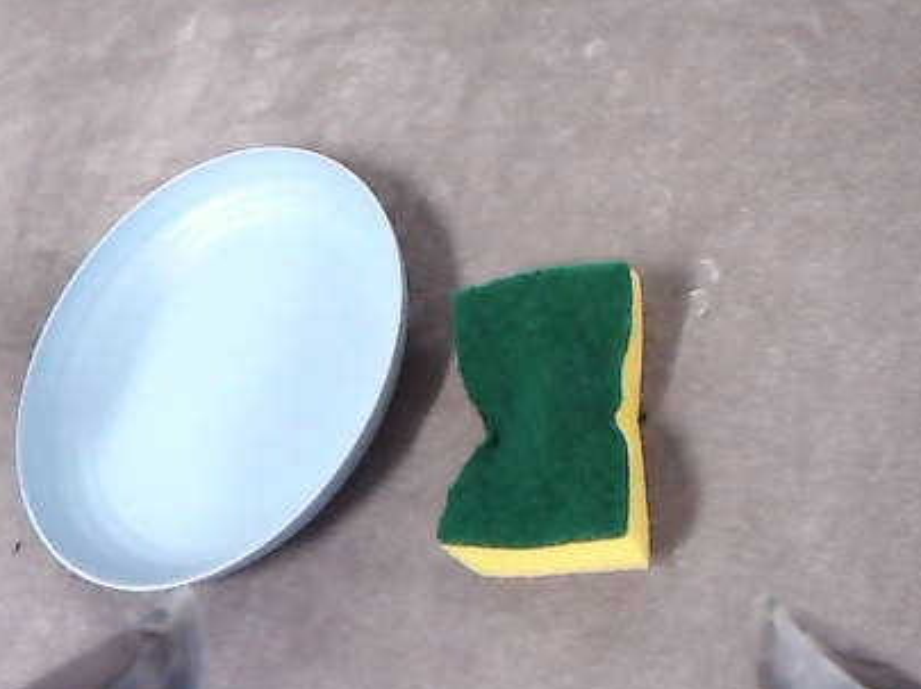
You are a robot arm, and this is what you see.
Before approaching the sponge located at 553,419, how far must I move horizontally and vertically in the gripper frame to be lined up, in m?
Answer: The gripper should go 0.024 m right and 0.046 m down.
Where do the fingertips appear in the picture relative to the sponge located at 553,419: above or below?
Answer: The fingertips appear below the sponge located at 553,419 in the picture.
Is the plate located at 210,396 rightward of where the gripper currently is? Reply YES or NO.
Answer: NO
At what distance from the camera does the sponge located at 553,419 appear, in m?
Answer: 0.334 m, roughly.
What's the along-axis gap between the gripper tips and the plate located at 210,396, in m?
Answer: Looks like 0.307 m.
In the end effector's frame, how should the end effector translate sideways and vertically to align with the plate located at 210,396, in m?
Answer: To line the gripper up with the plate located at 210,396 in its own frame, it should move 0.118 m left and 0.077 m down.
